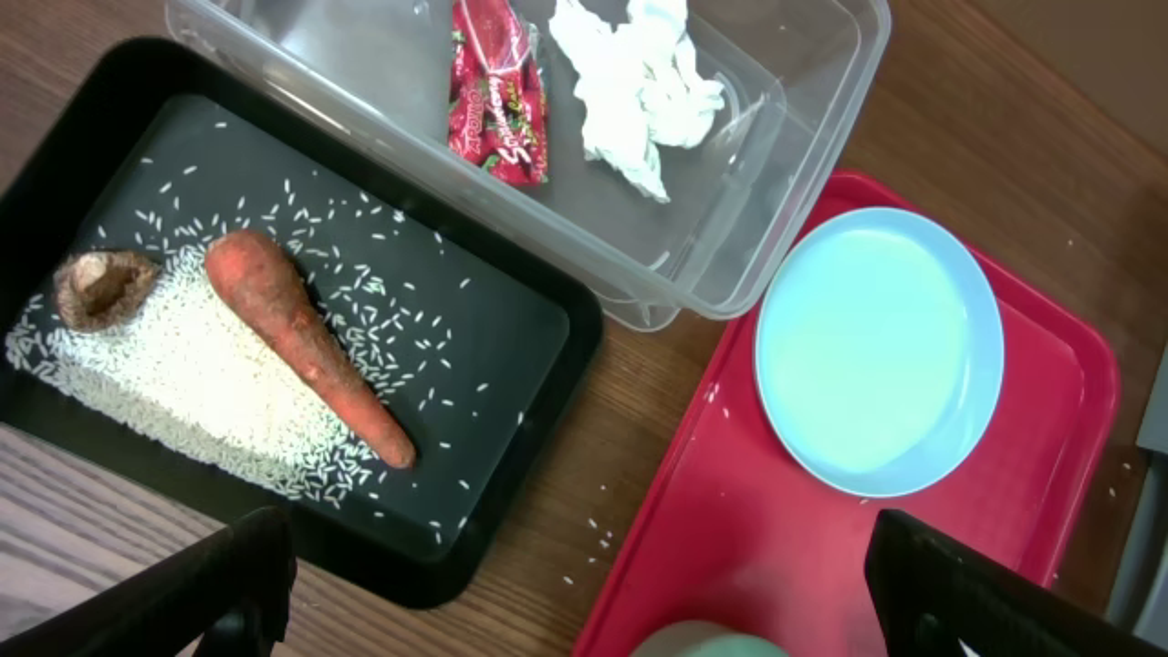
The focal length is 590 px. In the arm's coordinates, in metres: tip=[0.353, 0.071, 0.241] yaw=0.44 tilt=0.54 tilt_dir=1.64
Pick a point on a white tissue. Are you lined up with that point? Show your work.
White tissue: pixel (643, 90)
Going straight down, the gripper lands at: (488, 408)
Error right in the picture ≈ 0.080 m
Error up in the picture ≈ 0.180 m
Picture right, in the arm's axes = (cos(yaw), sin(yaw)) = (cos(0.44), sin(0.44)) = (0.905, 0.426)
Picture up, in the arm's axes = (-sin(yaw), cos(yaw)) = (-0.426, 0.905)
Move = error right * picture right + error up * picture up = 0.080 * (0.905, 0.426) + 0.180 * (-0.426, 0.905) = (-0.004, 0.197) m
New position = tip + move = (0.353, 0.071) + (-0.004, 0.197) = (0.349, 0.268) m
Length of the move = sqrt((-0.004)^2 + 0.197^2) = 0.197 m
Lined up (within 0.02 m)? 0.197 >= 0.02, so no
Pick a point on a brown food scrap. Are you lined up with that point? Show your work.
Brown food scrap: pixel (103, 281)
Going straight down, the gripper lands at: (488, 408)
Error right in the picture ≈ -0.183 m
Error up in the picture ≈ 0.063 m
Picture right, in the arm's axes = (cos(yaw), sin(yaw)) = (cos(0.44), sin(0.44)) = (0.905, 0.426)
Picture up, in the arm's axes = (-sin(yaw), cos(yaw)) = (-0.426, 0.905)
Move = error right * picture right + error up * picture up = -0.183 * (0.905, 0.426) + 0.063 * (-0.426, 0.905) = (-0.192, -0.021) m
New position = tip + move = (0.353, 0.071) + (-0.192, -0.021) = (0.161, 0.050) m
Length of the move = sqrt((-0.192)^2 + (-0.021)^2) = 0.193 m
Lined up (within 0.02 m)? 0.193 >= 0.02, so no
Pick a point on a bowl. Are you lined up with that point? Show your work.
Bowl: pixel (878, 340)
Going straight down, the gripper lands at: (488, 408)
Error right in the picture ≈ 0.257 m
Error up in the picture ≈ 0.043 m
Picture right, in the arm's axes = (cos(yaw), sin(yaw)) = (cos(0.44), sin(0.44)) = (0.905, 0.426)
Picture up, in the arm's axes = (-sin(yaw), cos(yaw)) = (-0.426, 0.905)
Move = error right * picture right + error up * picture up = 0.257 * (0.905, 0.426) + 0.043 * (-0.426, 0.905) = (0.214, 0.148) m
New position = tip + move = (0.353, 0.071) + (0.214, 0.148) = (0.567, 0.219) m
Length of the move = sqrt(0.214^2 + 0.148^2) = 0.260 m
Lined up (within 0.02 m)? 0.260 >= 0.02, so no
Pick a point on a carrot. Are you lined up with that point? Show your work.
Carrot: pixel (252, 274)
Going straight down, the gripper lands at: (488, 408)
Error right in the picture ≈ -0.115 m
Error up in the picture ≈ 0.068 m
Picture right, in the arm's axes = (cos(yaw), sin(yaw)) = (cos(0.44), sin(0.44)) = (0.905, 0.426)
Picture up, in the arm's axes = (-sin(yaw), cos(yaw)) = (-0.426, 0.905)
Move = error right * picture right + error up * picture up = -0.115 * (0.905, 0.426) + 0.068 * (-0.426, 0.905) = (-0.133, 0.013) m
New position = tip + move = (0.353, 0.071) + (-0.133, 0.013) = (0.220, 0.084) m
Length of the move = sqrt((-0.133)^2 + 0.013^2) = 0.134 m
Lined up (within 0.02 m)? 0.134 >= 0.02, so no
